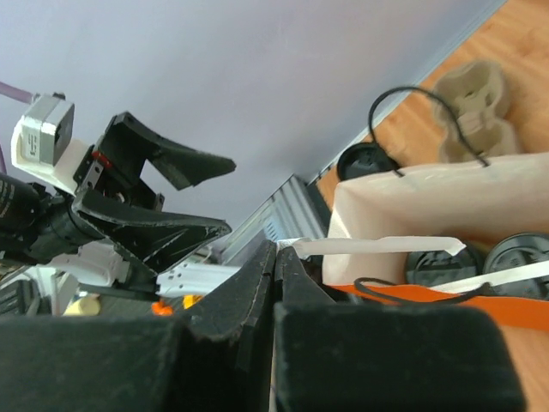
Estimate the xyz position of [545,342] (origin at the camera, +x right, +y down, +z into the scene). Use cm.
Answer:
(33.1, 16.6, 43.0)

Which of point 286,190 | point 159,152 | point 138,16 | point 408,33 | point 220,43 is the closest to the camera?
point 159,152

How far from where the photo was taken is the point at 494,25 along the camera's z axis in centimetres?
61.9

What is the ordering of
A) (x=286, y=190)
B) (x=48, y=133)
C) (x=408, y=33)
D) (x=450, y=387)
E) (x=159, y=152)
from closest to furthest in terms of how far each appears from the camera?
(x=450, y=387) → (x=48, y=133) → (x=159, y=152) → (x=408, y=33) → (x=286, y=190)

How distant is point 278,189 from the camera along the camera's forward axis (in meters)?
0.88

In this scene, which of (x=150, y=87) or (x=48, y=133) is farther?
(x=150, y=87)

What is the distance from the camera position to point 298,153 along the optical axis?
0.82 metres

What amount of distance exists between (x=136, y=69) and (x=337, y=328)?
0.66 metres

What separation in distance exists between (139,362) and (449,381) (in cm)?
2.6

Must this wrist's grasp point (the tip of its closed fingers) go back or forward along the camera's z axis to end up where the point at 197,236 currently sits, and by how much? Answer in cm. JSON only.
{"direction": "forward", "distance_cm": 17.7}

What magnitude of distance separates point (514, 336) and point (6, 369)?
557 mm

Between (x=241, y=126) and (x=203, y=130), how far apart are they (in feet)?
0.24

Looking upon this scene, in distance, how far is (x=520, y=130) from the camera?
1.744ft

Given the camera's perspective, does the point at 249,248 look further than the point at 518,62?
Yes

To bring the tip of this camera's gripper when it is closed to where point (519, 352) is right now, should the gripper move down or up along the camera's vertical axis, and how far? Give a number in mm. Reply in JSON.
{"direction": "down", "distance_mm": 167}

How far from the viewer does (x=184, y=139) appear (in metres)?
0.72

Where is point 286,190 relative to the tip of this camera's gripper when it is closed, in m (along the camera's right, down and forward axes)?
(0.027, -0.052, 0.713)

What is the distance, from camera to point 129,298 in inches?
24.23

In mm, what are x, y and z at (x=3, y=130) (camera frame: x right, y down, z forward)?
(-448, -124, 624)

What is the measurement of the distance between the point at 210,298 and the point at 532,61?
2.206 ft

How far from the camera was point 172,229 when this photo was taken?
31.9 centimetres

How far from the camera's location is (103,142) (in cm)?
34.5

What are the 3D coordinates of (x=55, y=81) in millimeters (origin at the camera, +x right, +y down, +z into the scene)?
(-341, -193, 585)

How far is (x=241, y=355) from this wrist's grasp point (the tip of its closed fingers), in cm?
9.2

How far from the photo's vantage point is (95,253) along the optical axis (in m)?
0.54

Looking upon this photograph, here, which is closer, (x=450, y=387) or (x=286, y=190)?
(x=450, y=387)

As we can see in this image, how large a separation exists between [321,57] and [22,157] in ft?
1.74
